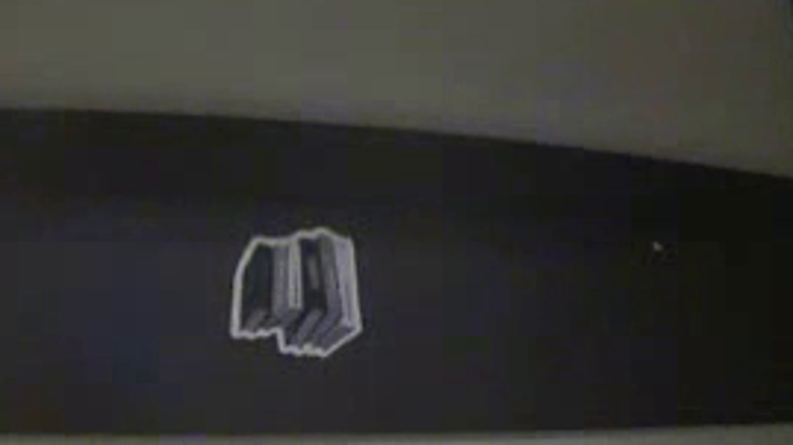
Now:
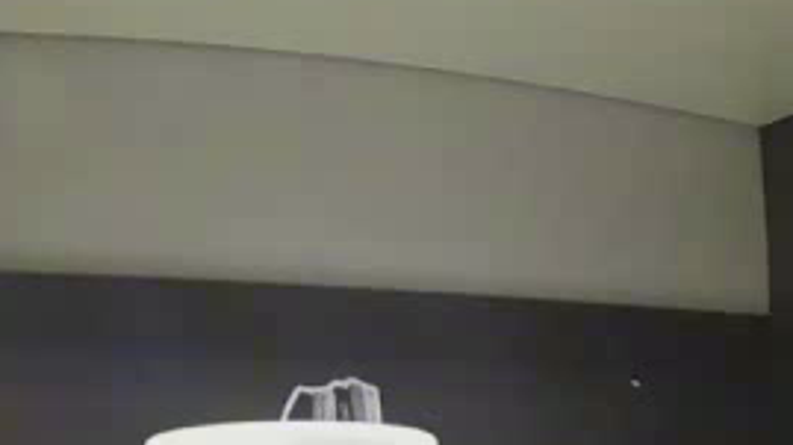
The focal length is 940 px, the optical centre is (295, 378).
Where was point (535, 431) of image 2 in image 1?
[534, 301]
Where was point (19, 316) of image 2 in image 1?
out of view
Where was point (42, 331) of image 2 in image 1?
out of view
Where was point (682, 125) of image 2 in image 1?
out of view
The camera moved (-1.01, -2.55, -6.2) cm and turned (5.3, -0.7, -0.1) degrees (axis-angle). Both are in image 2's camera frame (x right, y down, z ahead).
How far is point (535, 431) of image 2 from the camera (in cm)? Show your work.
Same point in image 1: (534, 301)
Lens distortion: too large to triangulate
Depth ≈ 39.2 cm
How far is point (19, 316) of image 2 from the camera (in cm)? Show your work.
Same point in image 1: out of view, so can't triangulate
Depth ≈ 34.9 cm
